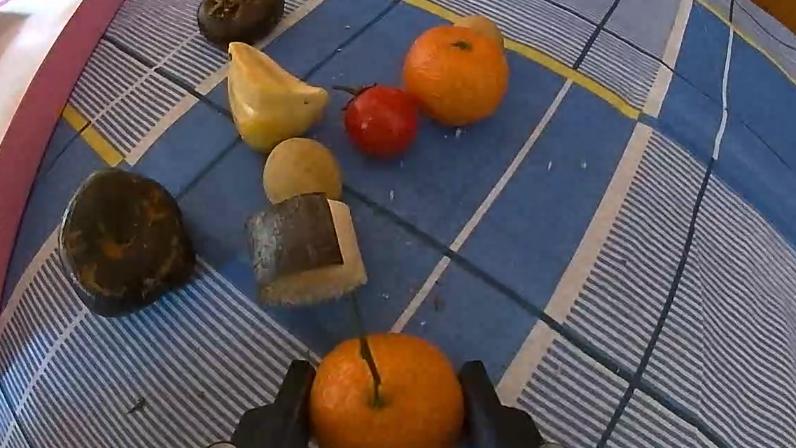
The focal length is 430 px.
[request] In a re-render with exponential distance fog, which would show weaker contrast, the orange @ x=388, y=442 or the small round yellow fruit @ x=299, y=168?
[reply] The small round yellow fruit.
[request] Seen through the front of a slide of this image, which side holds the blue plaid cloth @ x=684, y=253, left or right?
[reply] Right.
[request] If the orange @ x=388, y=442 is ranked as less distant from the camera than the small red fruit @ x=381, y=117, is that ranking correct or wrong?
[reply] Correct.
